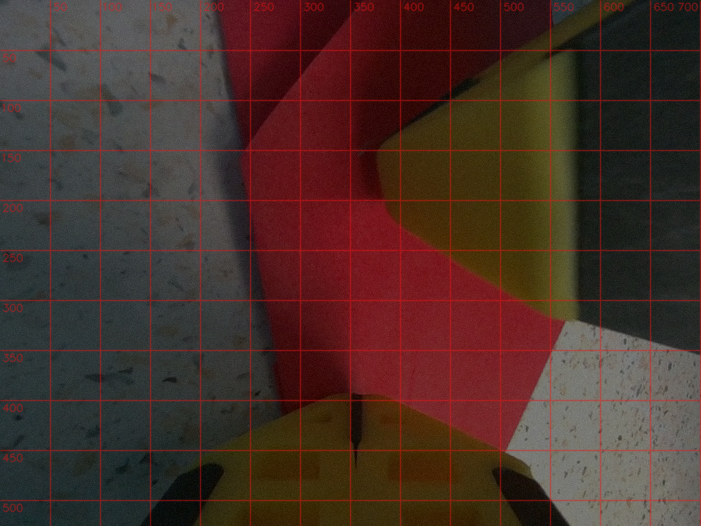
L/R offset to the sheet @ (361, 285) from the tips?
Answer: Right by 0.1 centimetres.
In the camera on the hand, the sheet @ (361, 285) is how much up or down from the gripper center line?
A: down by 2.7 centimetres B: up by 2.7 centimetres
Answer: B: up by 2.7 centimetres
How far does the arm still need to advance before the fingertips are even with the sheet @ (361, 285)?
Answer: 1.2 centimetres.
